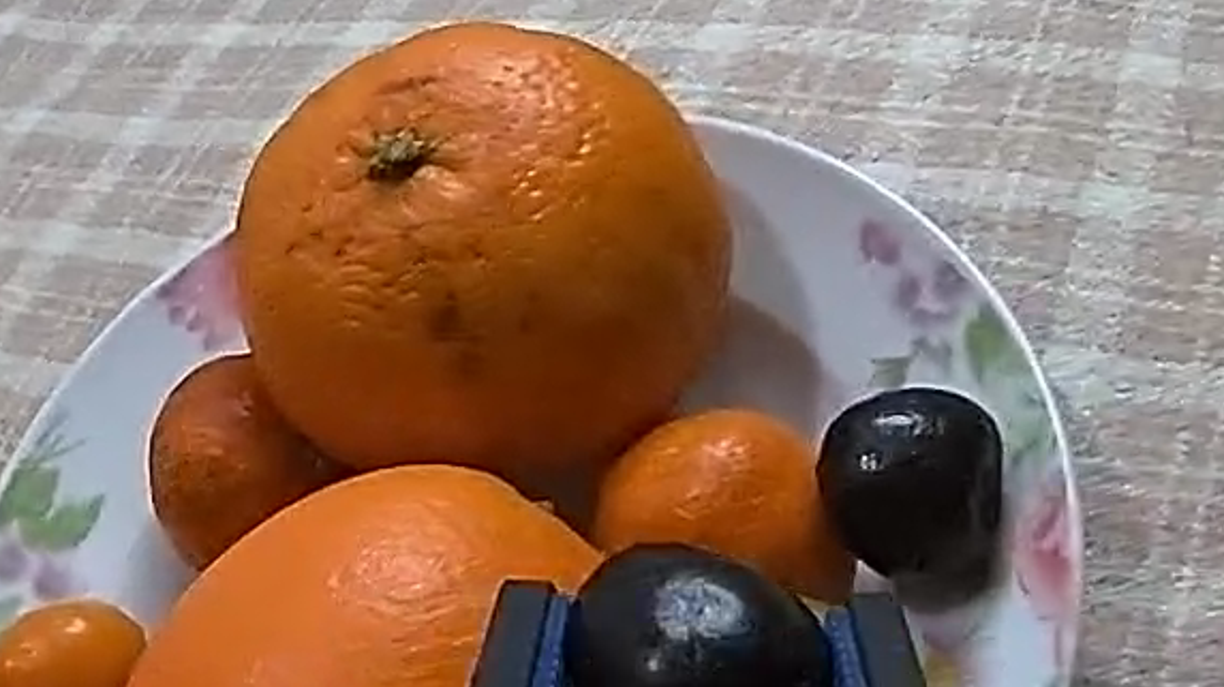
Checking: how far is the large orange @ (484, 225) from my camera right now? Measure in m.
~0.169 meters
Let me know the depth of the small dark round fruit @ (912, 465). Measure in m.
~0.161 meters
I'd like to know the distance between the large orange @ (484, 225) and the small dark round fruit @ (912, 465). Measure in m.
~0.062 meters
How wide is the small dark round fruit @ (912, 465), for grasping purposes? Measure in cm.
~2.3 centimeters
